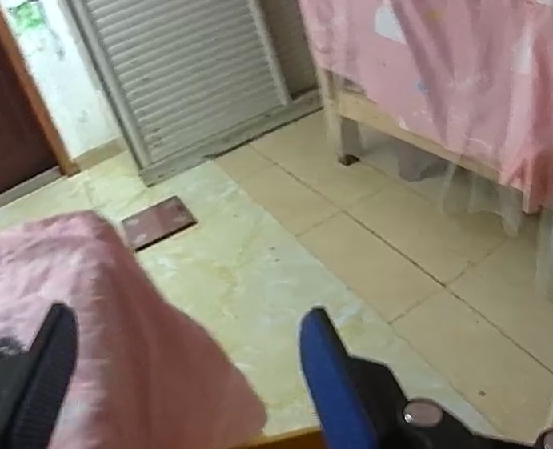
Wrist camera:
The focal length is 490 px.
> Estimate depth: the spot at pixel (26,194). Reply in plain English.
Its depth is about 2.51 m.
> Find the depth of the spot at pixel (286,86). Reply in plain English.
Depth: 2.32 m.
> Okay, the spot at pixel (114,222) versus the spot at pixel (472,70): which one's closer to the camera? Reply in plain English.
The spot at pixel (472,70) sits closer.
